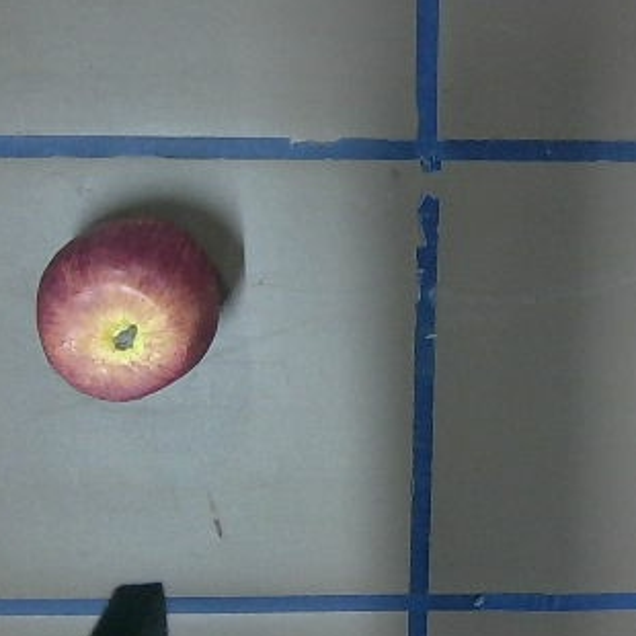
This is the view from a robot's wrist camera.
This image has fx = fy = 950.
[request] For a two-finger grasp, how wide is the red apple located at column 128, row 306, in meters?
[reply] 0.077 meters
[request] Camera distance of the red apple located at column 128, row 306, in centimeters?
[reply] 38.3 centimeters
